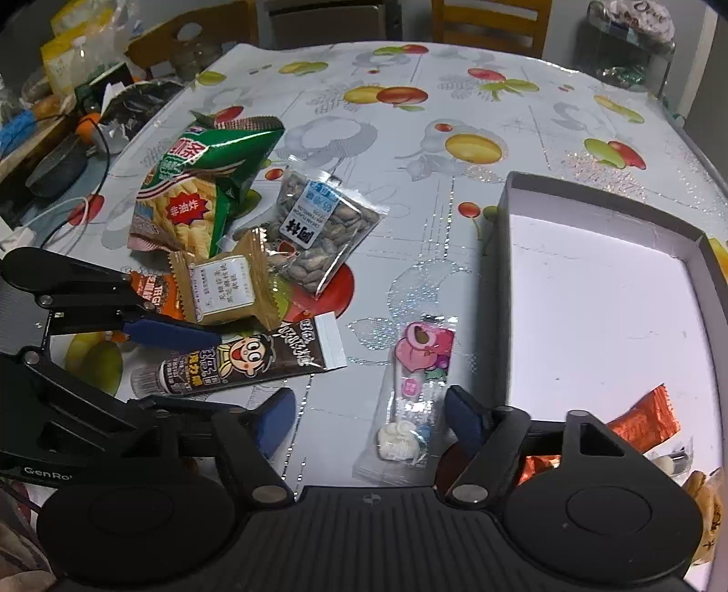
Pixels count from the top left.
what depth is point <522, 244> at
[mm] 213 mm.
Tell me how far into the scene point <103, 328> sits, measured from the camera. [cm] 13.7 cm.
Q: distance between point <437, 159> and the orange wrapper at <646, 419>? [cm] 25.6 cm.
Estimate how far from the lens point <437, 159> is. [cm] 27.3 cm.
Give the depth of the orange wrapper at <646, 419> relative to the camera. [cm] 13.8 cm.
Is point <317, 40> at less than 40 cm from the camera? No.
